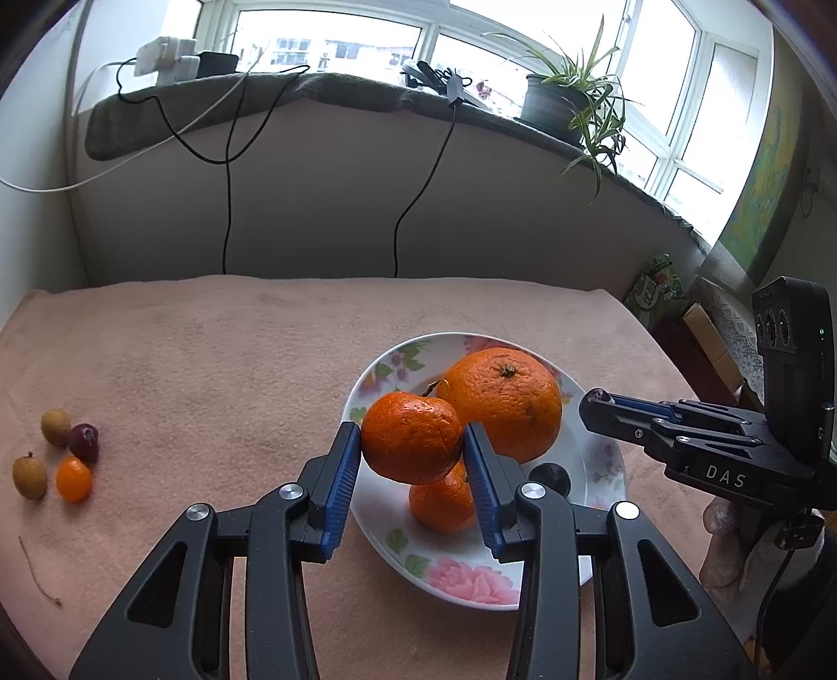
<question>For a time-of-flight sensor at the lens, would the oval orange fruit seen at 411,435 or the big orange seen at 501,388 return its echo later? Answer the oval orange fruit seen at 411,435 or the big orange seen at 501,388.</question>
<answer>the big orange</answer>
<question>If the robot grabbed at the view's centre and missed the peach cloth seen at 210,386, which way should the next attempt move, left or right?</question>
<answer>left</answer>
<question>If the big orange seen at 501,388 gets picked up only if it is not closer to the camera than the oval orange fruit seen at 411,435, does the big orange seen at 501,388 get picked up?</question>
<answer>yes</answer>
